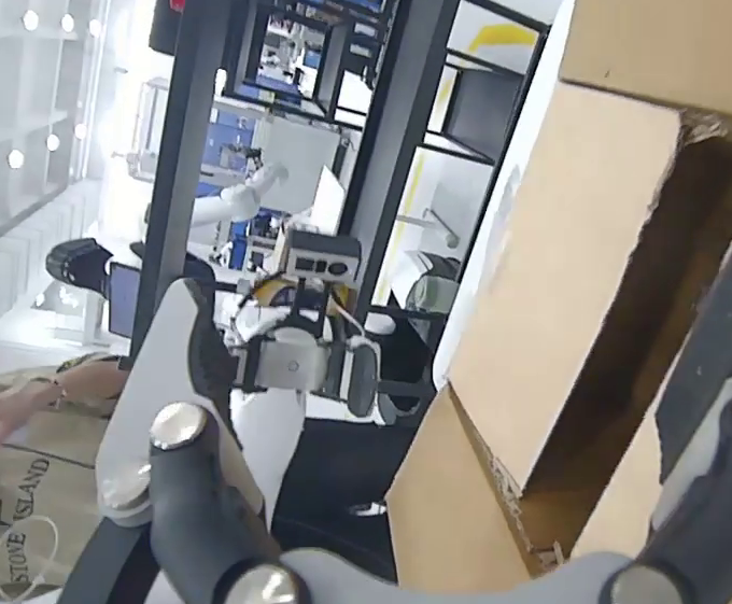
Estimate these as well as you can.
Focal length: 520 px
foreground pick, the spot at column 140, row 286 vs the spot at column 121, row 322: The spot at column 140, row 286.
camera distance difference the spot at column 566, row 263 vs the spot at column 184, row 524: 0.19m.
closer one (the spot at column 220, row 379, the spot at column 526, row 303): The spot at column 220, row 379.
